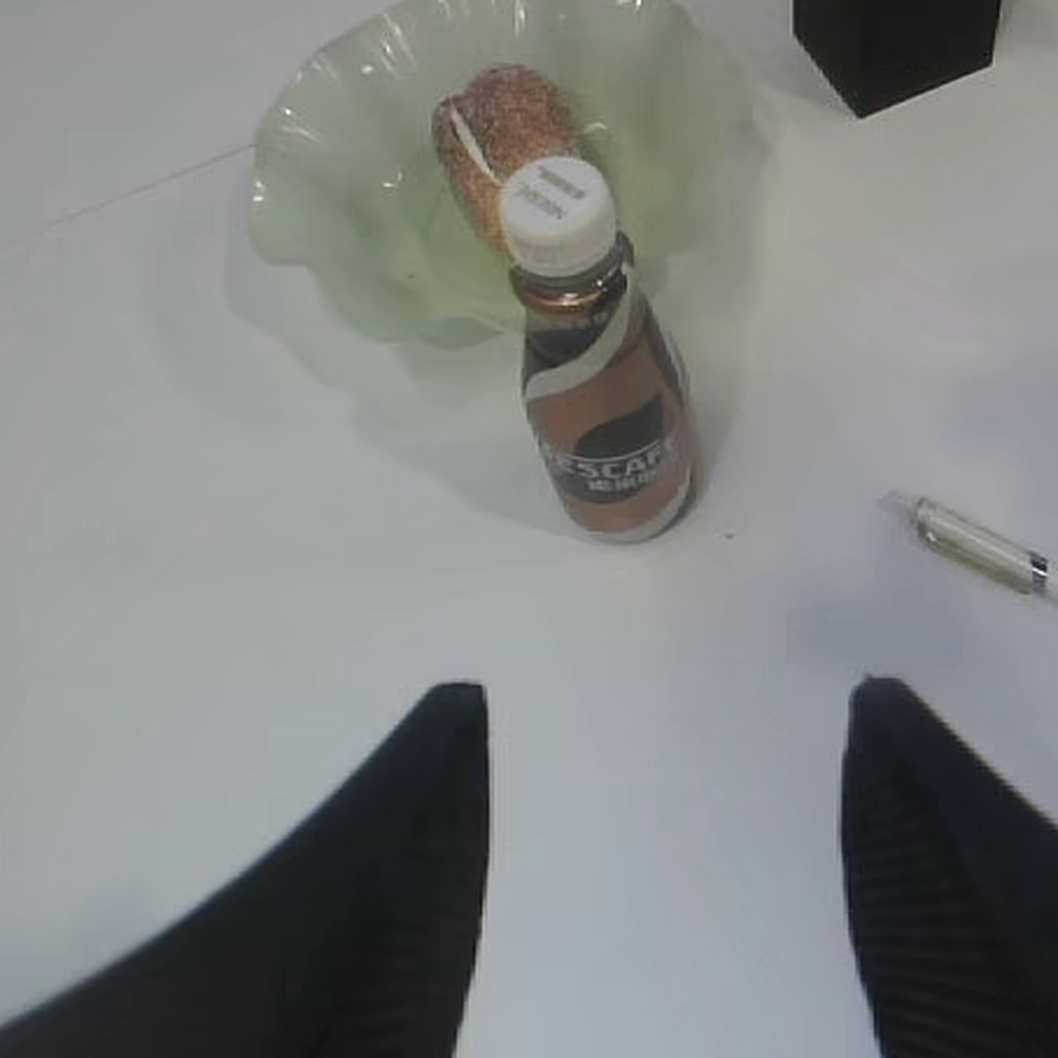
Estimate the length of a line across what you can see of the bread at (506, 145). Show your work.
Actual size ≈ 6.3 cm
Edge pixels: (456, 196), (559, 94)
Size in pixels = √((559 - 456)² + (196 - 94)²) = 145 px
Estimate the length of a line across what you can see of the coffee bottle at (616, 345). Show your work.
Actual size ≈ 4.7 cm
Edge pixels: (524, 361), (667, 337)
Size in pixels = √((667 - 524)² + (361 - 337)²) = 145 px
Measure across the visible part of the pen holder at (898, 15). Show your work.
Actual size ≈ 9.6 cm
Edge pixels: (795, 27), (996, 27)
Size in pixels = 996 - 795 = 201 px
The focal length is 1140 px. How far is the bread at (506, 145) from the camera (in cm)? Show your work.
Depth = focal length · actual size / size in pixels = 1140 · 6.3 / 145 = 49.5 cm
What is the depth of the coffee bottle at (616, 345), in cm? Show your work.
Depth = focal length · actual size / size in pixels = 1140 · 4.7 / 145 = 37.0 cm
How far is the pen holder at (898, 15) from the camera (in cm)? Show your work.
Depth = focal length · actual size / size in pixels = 1140 · 9.6 / 201 = 54.4 cm
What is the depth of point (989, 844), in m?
0.085
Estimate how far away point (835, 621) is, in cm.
41.7
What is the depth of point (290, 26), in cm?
63.6
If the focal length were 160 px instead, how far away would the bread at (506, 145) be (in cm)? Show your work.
Depth = focal length · actual size / size in pixels = 160 · 6.3 / 145 = 7.0 cm
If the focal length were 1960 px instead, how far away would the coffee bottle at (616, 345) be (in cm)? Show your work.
Depth = focal length · actual size / size in pixels = 1960 · 4.7 / 145 = 63.5 cm
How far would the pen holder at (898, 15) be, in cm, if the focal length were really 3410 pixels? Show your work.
Depth = focal length · actual size / size in pixels = 3410 · 9.6 / 201 = 162.9 cm
